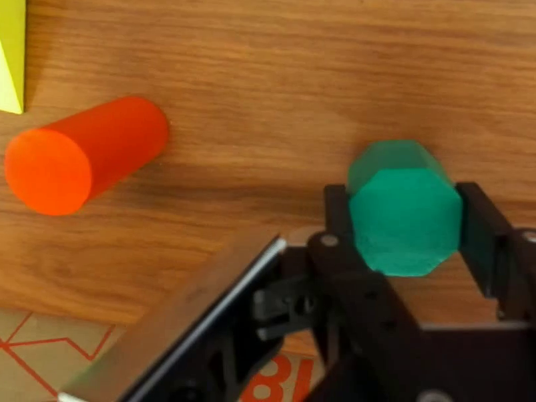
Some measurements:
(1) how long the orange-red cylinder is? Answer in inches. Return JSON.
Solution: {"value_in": 2.8}
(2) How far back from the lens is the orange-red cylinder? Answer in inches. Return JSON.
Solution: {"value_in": 6.5}
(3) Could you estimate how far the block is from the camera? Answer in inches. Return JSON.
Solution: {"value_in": 6.4}
